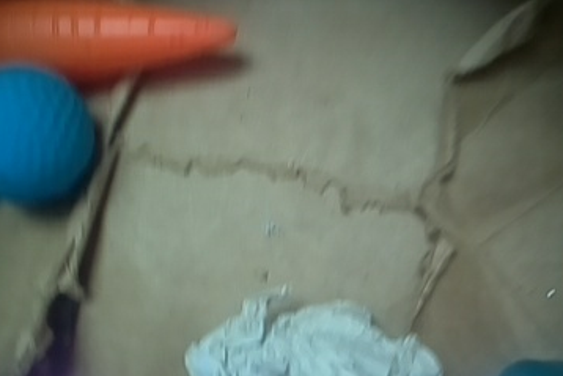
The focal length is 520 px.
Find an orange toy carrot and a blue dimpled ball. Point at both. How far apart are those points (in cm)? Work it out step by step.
Orange toy carrot: pixel (93, 40), depth ≈ 14.9 cm
Blue dimpled ball: pixel (21, 134), depth ≈ 13.4 cm
Gap in the image plane ≈ 3.3 cm
Depth gap = 14.9 − 13.4 = 1.5 cm
Distance = √(gap in the image plane² + depth gap²) = √(3.3² + 1.5²) = 3.6 cm
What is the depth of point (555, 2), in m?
0.14
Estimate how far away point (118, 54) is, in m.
0.15
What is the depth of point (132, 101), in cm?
16.8
